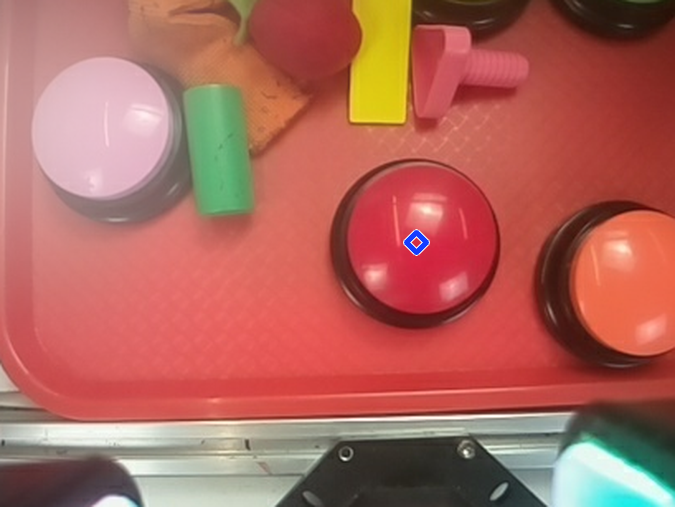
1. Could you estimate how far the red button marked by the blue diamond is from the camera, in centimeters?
25.8
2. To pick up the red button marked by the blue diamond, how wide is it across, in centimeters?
8.2
